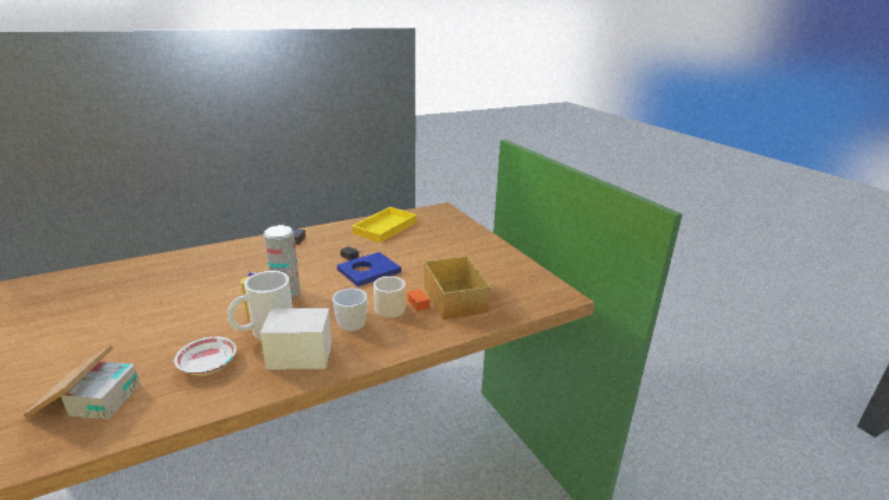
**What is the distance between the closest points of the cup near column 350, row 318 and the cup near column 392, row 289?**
0.9 inches

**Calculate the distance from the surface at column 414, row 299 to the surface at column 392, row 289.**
1.9 inches

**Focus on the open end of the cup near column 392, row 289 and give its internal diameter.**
2.0 inches

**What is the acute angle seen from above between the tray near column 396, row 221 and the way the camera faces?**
32 degrees

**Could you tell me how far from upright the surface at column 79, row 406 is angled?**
0 degrees

